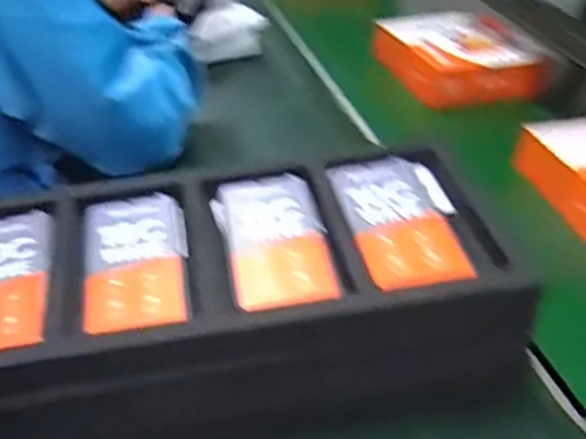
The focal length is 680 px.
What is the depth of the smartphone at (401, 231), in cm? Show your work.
Edge pixels: (378, 159), (430, 286)
Actual span across the view ≈ 11.7 cm
Span in pixels = √((430 − 378)² + (286 − 159)²) = 137 px
Distance from the camera = focal length × actual span ÷ span in pixels = 680 × 11.7 ÷ 137 = 58.1 cm
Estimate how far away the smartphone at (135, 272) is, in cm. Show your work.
Edge pixels: (136, 197), (136, 329)
Actual span across the view ≈ 11.1 cm
Span in pixels = 329 − 197 = 132 px
Distance from the camera = focal length × actual span ÷ span in pixels = 680 × 11.1 ÷ 132 = 57.2 cm
